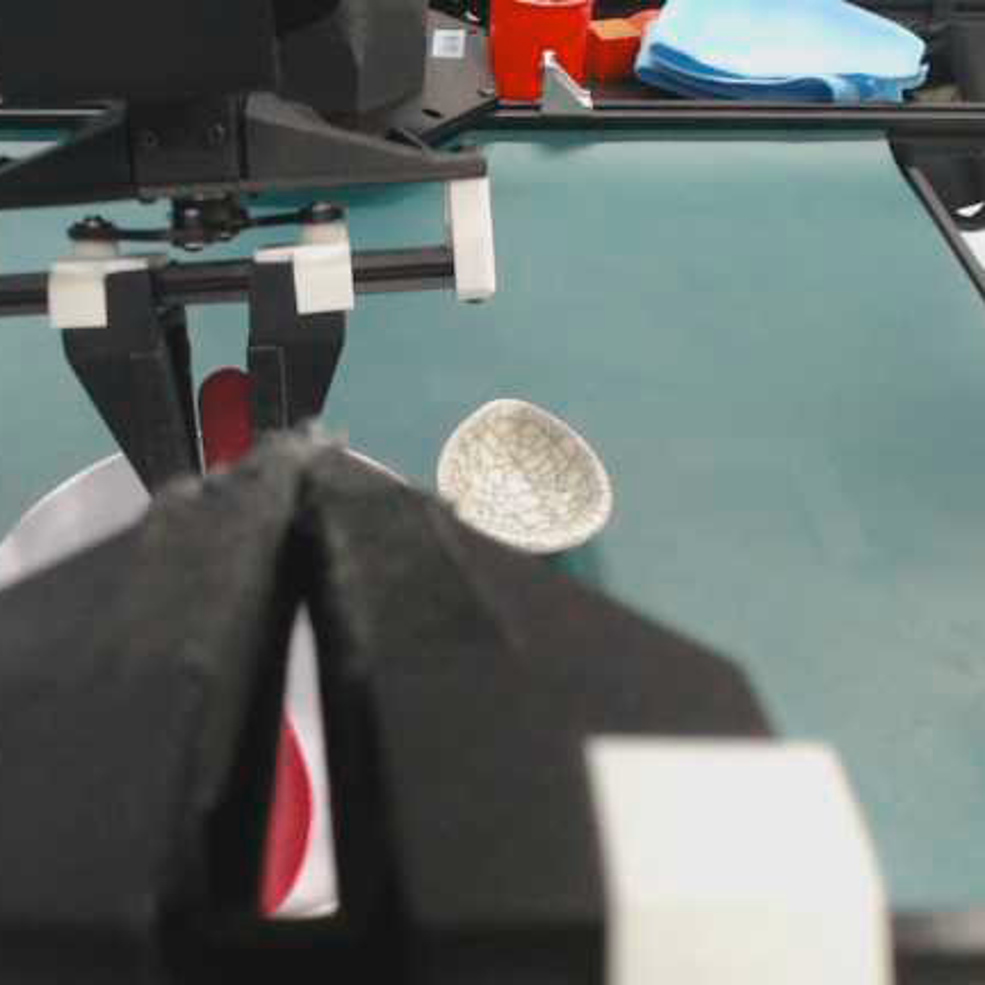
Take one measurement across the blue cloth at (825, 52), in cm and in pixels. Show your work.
Real size ≈ 15.8 cm
Opposite edges: (660, 15), (927, 75)
Size in pixels = √((927 - 660)² + (75 - 15)²) = 274 px
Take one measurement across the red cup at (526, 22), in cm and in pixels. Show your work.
Real size ≈ 5.9 cm
Opposite edges: (489, 22), (591, 22)
Size in pixels = 591 - 489 = 102 px
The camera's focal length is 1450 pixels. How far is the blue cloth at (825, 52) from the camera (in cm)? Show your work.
Distance from the camera = focal length × real size / size in pixels = 1450 × 15.8 / 274 = 83.6 cm
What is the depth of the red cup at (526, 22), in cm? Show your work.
Distance from the camera = focal length × real size / size in pixels = 1450 × 5.9 / 102 = 83.9 cm
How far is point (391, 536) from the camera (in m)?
0.088
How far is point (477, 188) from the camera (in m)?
0.369
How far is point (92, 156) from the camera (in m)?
0.366
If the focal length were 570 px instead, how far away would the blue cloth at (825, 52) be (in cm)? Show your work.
Distance from the camera = focal length × real size / size in pixels = 570 × 15.8 / 274 = 32.9 cm
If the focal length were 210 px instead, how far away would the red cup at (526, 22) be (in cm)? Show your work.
Distance from the camera = focal length × real size / size in pixels = 210 × 5.9 / 102 = 12.1 cm
